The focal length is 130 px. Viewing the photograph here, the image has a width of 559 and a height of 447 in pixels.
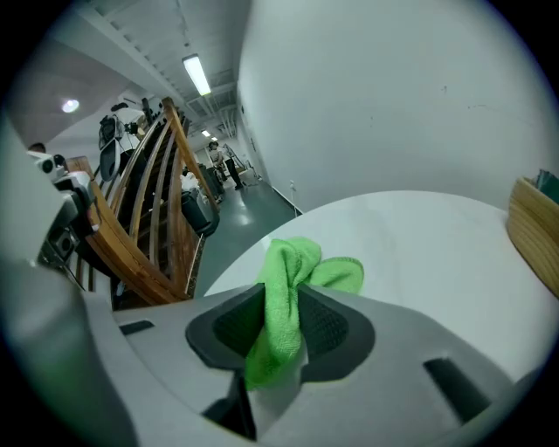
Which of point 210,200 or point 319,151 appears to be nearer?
point 319,151

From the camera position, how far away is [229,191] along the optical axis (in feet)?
11.227

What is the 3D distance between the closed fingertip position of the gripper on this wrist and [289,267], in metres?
0.020

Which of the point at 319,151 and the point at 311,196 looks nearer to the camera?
the point at 319,151

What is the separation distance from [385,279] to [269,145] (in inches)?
71.58

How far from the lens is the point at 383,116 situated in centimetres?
28.2

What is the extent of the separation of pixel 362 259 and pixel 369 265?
0.035 ft

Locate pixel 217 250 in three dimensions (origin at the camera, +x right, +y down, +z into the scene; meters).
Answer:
(-0.775, 0.371, 1.504)

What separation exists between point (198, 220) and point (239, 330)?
6.428ft

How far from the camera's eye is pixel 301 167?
1.006m

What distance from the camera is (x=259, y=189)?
112.17 inches

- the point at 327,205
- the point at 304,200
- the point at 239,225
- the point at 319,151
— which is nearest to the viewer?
the point at 327,205

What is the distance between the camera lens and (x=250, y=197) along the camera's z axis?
2578 mm

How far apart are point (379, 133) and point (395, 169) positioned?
13.2cm

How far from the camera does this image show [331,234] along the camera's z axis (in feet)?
0.608

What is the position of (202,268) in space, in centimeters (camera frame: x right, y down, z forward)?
(-86.8, 54.1, 129.3)

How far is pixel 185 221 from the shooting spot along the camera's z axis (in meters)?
1.426

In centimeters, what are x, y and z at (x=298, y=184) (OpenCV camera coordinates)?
(17.3, -33.7, 122.4)

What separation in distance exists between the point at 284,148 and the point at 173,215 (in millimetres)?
1359

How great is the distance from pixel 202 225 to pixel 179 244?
63.3 centimetres

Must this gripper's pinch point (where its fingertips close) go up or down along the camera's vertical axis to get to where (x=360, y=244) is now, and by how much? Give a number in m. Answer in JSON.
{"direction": "up", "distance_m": 0.021}

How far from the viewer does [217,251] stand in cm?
147.5

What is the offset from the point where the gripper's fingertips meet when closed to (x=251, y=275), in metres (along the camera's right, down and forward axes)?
(-0.031, 0.021, 0.060)

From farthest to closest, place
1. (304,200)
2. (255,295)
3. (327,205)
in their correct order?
(304,200), (327,205), (255,295)

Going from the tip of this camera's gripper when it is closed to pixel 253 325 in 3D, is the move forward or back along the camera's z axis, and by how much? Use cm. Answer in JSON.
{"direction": "back", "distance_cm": 2.1}

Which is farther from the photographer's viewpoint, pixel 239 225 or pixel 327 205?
pixel 239 225

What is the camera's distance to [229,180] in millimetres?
3620
